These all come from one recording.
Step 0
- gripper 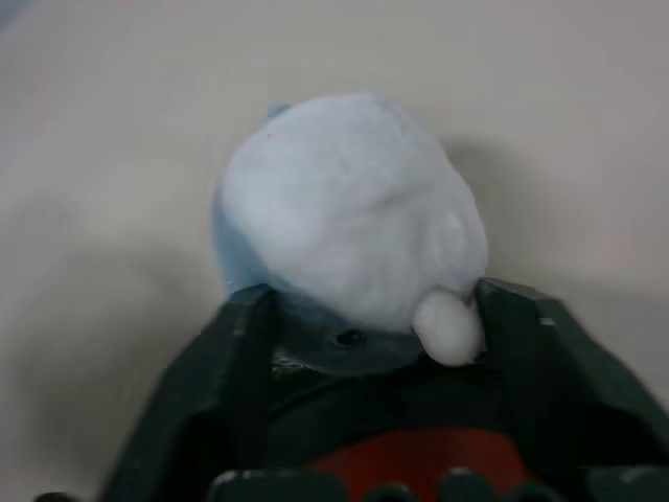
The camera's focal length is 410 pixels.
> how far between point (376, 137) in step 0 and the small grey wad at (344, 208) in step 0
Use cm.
2.1cm
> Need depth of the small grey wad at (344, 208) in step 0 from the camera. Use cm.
8.4cm
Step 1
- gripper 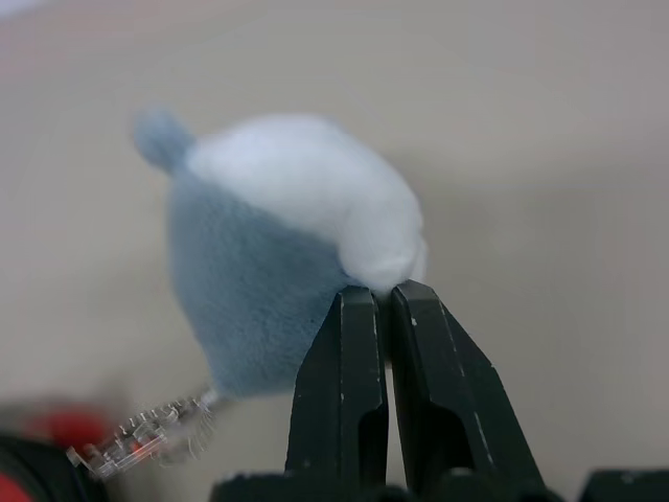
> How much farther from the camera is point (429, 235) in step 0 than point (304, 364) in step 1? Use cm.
2.2cm
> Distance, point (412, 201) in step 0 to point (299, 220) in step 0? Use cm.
2.5cm
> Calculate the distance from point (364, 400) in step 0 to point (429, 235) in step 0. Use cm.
4.8cm
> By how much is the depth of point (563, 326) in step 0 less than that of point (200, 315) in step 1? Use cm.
3.0cm
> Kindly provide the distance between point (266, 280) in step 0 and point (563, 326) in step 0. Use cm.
6.0cm
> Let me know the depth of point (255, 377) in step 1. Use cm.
9.9cm
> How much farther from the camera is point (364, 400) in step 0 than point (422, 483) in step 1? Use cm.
4.1cm
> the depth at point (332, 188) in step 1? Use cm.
8.7cm
